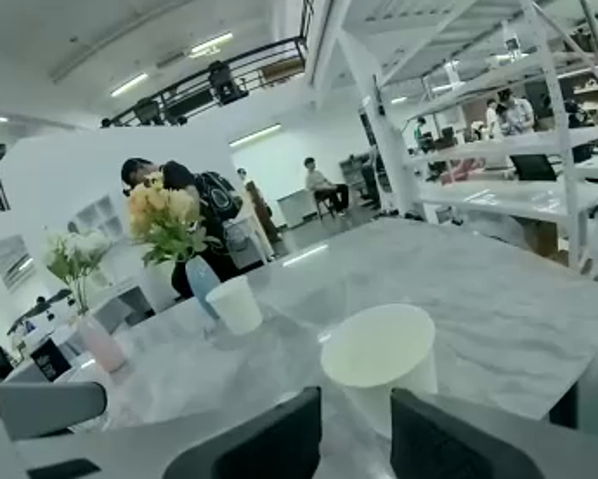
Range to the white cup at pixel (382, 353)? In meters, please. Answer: 0.134
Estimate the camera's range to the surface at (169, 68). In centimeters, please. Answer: 595.7
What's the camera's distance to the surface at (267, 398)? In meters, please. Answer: 0.238
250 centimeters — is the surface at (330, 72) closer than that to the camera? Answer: no
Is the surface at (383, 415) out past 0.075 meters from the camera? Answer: yes
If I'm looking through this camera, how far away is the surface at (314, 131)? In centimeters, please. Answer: 534.4
